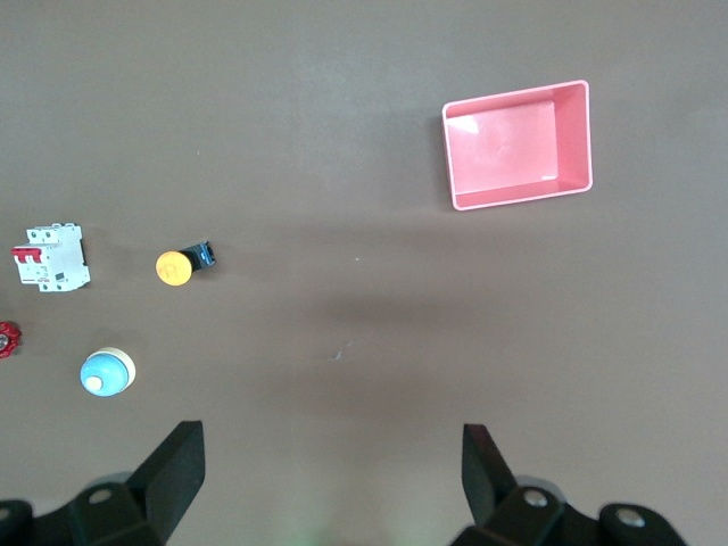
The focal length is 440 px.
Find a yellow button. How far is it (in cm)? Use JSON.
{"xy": [173, 264], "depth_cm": 48.2}
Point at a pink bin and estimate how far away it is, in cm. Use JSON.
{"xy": [519, 147], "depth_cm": 51.0}
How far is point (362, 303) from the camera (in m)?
0.57
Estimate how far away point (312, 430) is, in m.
0.62
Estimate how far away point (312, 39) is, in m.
0.49
